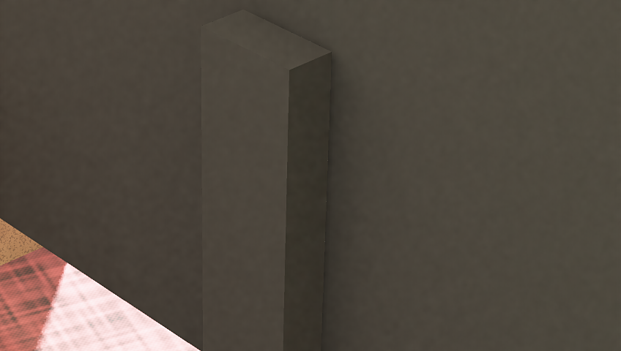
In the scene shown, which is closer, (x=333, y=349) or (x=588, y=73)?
(x=588, y=73)

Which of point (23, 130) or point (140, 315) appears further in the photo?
point (140, 315)

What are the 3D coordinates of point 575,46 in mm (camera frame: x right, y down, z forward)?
(98, -48, 658)

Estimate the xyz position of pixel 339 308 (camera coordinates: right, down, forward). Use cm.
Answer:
(1.3, 6.1, 81.8)

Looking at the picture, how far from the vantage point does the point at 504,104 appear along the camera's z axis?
0.70 metres

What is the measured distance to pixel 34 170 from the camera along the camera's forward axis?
0.97 metres

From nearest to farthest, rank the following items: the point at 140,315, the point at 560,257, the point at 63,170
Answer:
the point at 560,257
the point at 63,170
the point at 140,315

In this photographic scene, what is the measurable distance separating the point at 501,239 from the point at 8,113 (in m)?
0.35

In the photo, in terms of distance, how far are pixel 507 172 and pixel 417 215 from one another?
61 mm

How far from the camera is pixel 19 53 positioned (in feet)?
3.08

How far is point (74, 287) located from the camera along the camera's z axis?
1092 mm

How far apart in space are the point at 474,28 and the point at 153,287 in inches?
11.73

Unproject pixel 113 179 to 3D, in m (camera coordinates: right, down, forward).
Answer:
(-0.101, 0.002, 0.918)

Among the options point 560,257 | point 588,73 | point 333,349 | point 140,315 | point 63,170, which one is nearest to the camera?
point 588,73

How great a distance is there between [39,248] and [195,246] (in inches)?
10.54

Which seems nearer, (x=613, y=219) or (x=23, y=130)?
(x=613, y=219)

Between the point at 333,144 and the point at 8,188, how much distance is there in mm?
284

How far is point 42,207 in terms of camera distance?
3.212 ft

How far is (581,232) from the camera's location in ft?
2.26

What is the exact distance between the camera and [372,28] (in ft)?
2.41

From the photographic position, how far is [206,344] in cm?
85.9

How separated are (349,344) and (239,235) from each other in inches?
2.86

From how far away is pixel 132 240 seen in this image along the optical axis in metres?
0.93
